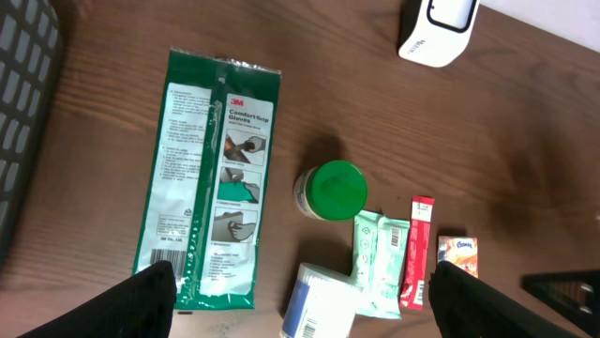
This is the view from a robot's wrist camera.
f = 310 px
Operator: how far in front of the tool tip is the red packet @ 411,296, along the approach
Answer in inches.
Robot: 9.0 in more.
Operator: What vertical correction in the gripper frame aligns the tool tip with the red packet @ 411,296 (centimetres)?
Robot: Move 27.0 cm down.
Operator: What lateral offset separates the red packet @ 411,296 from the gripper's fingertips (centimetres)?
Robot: From here, 15.1 cm right.
